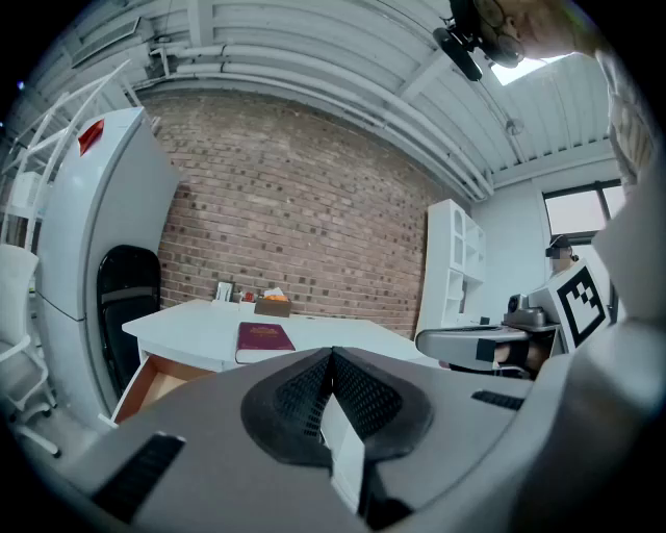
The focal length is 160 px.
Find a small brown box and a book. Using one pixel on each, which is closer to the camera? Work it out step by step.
Small brown box: at (274, 308), depth ≈ 84.7 cm
Book: at (260, 341), depth ≈ 41.5 cm
Compare the depths: 41.5 < 84.7
Answer: book
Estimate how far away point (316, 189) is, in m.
1.091
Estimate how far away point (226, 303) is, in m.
0.785
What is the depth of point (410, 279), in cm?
138.8
